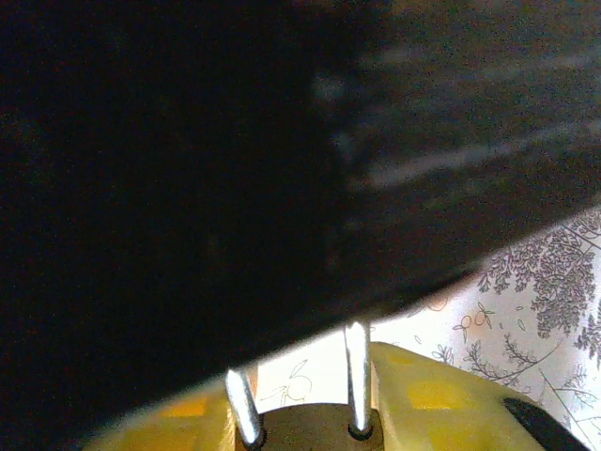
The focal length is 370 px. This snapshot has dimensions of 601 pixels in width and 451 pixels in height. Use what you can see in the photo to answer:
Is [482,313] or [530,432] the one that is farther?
[482,313]

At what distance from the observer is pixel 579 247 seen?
0.636ft

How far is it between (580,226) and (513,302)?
62mm

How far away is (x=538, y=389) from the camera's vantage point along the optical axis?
0.194 m

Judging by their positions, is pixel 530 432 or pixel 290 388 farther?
pixel 290 388

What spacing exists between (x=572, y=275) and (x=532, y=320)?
1.46 inches

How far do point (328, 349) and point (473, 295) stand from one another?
2.93 inches

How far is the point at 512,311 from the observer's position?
0.174 m

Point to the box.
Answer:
(188, 188)

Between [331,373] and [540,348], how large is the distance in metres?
0.130

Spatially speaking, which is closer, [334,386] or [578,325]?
[334,386]

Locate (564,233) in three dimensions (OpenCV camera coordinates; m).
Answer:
(0.134, 0.004, 0.185)

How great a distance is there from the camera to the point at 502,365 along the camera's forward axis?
6.94 inches

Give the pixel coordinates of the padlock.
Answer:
(311, 437)

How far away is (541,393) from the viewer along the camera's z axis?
197 millimetres

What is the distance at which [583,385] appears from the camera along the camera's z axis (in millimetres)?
218

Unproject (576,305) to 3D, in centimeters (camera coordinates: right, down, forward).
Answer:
(15.1, 4.4, 20.1)

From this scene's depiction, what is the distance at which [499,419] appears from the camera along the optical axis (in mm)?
57

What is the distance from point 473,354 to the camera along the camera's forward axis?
16.5 centimetres
